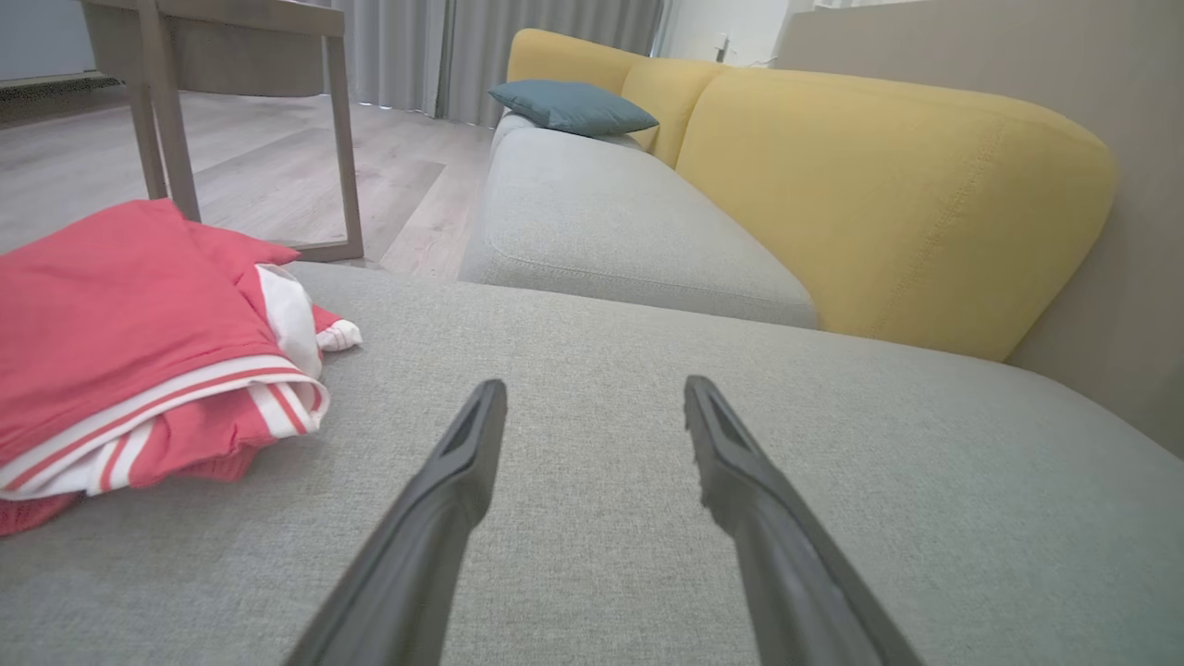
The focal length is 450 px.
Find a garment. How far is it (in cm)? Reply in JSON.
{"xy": [119, 351], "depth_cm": 19.0}
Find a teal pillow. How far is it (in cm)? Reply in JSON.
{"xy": [568, 106], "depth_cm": 155.7}
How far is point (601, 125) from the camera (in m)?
1.601
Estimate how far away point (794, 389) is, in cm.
37.2
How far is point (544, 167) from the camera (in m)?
0.961
